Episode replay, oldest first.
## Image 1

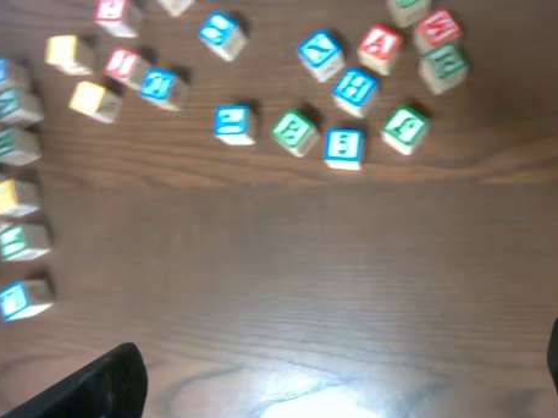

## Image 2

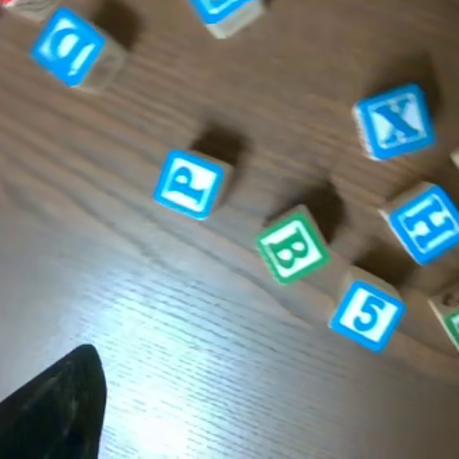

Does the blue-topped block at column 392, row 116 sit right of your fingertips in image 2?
yes
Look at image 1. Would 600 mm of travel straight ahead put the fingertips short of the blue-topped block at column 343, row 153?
no
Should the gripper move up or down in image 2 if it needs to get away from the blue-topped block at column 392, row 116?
down
